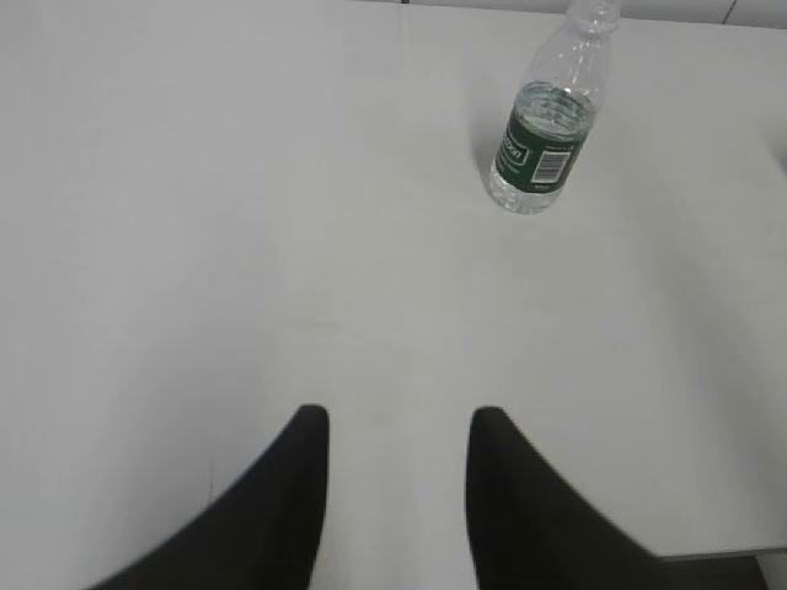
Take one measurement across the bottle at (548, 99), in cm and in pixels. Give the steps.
Actual size: about 5.7 cm
Endpoints: (519, 88), (596, 118)
Size in pixels = sqrt((596 - 519)^2 + (118 - 88)^2) = 83 px
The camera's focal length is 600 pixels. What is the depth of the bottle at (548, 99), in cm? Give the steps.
Distance = focal length * actual size / size in pixels = 600 * 5.7 / 83 = 41.2 cm
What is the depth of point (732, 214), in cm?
50.8
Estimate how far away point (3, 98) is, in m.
0.492
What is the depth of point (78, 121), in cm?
48.6
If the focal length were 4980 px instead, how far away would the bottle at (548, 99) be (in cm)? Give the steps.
Distance = focal length * actual size / size in pixels = 4980 * 5.7 / 83 = 342.0 cm
